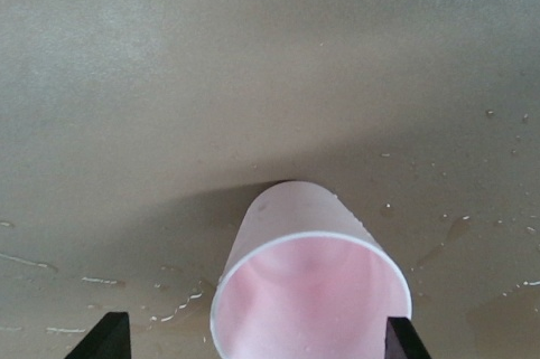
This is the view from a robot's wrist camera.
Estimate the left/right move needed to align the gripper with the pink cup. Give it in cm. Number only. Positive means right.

1.7

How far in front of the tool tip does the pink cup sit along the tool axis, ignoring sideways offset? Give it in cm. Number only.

4.1

